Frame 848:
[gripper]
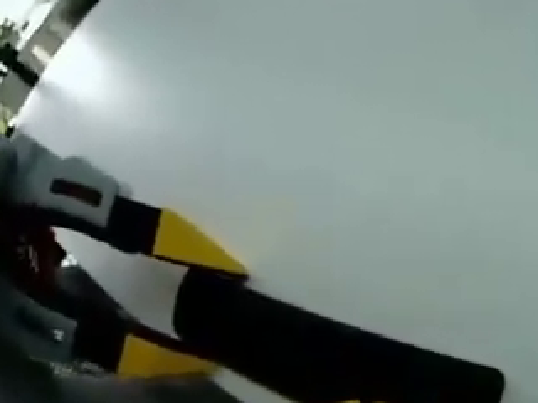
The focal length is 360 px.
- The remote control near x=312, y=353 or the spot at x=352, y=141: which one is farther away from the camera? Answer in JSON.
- {"estimate": "spot at x=352, y=141"}
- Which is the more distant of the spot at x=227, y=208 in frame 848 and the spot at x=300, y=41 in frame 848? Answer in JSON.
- {"estimate": "spot at x=300, y=41 in frame 848"}
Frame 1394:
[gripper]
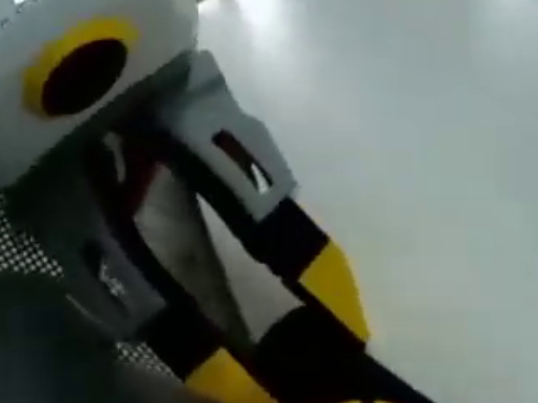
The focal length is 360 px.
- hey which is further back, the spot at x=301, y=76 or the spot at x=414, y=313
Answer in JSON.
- {"estimate": "spot at x=301, y=76"}
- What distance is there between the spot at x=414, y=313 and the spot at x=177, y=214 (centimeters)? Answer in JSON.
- {"estimate_cm": 16.0}
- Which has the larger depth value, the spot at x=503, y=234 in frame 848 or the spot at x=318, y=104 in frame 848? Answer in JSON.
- {"estimate": "spot at x=318, y=104 in frame 848"}
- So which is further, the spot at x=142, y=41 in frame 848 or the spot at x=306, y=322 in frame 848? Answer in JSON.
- {"estimate": "spot at x=142, y=41 in frame 848"}
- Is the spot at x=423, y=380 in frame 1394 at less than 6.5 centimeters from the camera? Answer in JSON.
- {"estimate": false}
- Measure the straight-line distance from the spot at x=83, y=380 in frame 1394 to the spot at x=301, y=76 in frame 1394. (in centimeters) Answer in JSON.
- {"estimate_cm": 29.3}
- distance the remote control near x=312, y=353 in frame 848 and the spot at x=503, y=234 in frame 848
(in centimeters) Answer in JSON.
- {"estimate_cm": 9.3}
